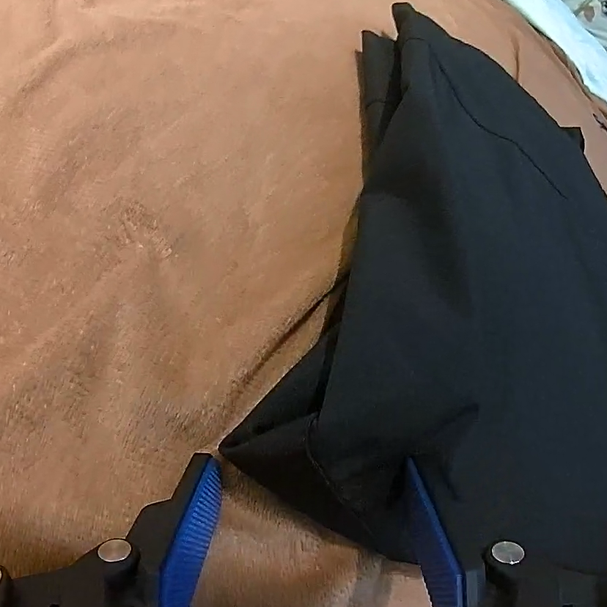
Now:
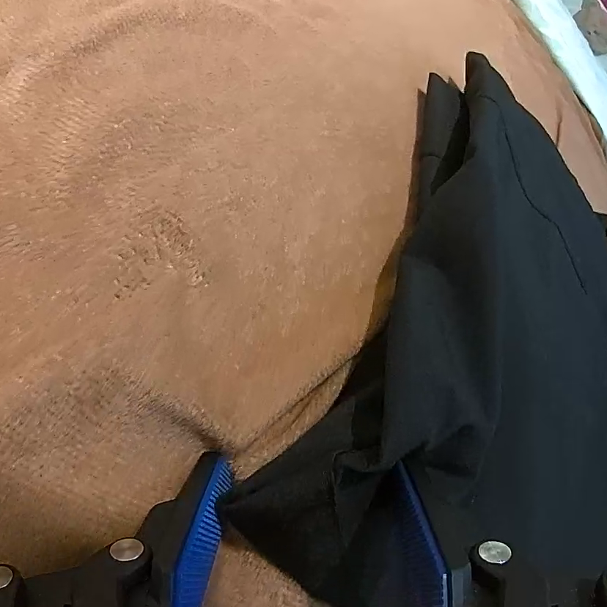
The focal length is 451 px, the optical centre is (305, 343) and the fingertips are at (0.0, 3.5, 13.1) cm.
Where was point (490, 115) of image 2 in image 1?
[420, 52]
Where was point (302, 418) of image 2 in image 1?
[290, 352]
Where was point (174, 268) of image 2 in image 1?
[144, 247]
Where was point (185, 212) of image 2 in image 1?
[145, 199]
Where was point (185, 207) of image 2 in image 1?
[145, 194]
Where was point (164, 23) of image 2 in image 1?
[96, 48]
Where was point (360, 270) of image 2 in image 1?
[323, 216]
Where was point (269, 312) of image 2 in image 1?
[241, 268]
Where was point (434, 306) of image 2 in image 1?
[397, 236]
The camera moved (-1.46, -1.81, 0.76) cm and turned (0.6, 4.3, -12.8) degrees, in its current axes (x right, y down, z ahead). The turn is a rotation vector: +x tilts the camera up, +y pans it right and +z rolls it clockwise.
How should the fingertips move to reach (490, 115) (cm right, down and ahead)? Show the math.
In image 1: (420, 52)
Lens distortion: too large to triangulate
Depth ~ 18.9 cm
Right of the camera ~ 9.2 cm
Down from the camera ~ -11.3 cm
Offset = (right, down, depth) - fingertips = (9.2, -11.3, 18.9) - (0.0, 3.5, 13.1) = (9.2, -14.8, 5.8) cm
Would the fingertips close on that exact spot? no
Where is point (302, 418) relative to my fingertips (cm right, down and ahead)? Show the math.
In image 1: (290, 352)
Lens distortion: small
Corrected for the turn = (290, 352) rotated by (-0.6, -4.3, 12.8) degrees = (254, 349)
Parallax in y = 349 - 418 = -69 px
Pixels from centre = 349 - 343 = 6 px
Depth = (focal length * move down - pixels from centre * move ahead) / parallax = (451 * (-1.81) - 6 * 0.76) / (-69) = (-816.31 - 4.56) / (-69) = -820.87 / (-69) = 11.9 cm
Right of the camera = (x - centre x) * depth / focal length = (302 - 305) * 11.9 / 451 = -0.1 cm
Down from the camera = (y - centre y) * depth / focal length = (418 - 343) * 11.9 / 451 = 2.0 cm
Offset = (right, down, depth) - fingertips = (-0.1, 2.0, 11.9) - (0.0, 3.5, 13.1) = (-0.1, -1.5, -1.2) cm
Would the fingertips close on that exact spot? maybe
